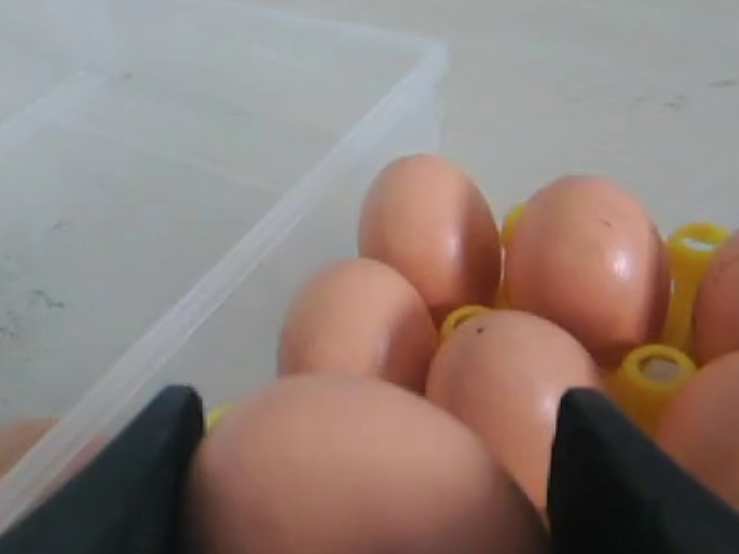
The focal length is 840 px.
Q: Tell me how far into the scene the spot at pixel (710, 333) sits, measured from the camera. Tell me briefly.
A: In camera coordinates, the spot at pixel (710, 333) has a depth of 20.1 centimeters.
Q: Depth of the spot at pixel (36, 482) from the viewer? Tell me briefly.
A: The distance from the camera to the spot at pixel (36, 482) is 20.1 centimeters.
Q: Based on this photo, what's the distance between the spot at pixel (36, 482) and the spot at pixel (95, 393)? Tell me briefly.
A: Straight-line distance, the spot at pixel (36, 482) to the spot at pixel (95, 393): 2.4 centimeters.
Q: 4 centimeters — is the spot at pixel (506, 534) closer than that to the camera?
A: No.
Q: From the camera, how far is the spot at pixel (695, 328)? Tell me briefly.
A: Seen from the camera, the spot at pixel (695, 328) lies at a depth of 21.0 centimeters.
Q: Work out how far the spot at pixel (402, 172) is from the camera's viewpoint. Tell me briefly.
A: The spot at pixel (402, 172) has a depth from the camera of 24.3 centimeters.
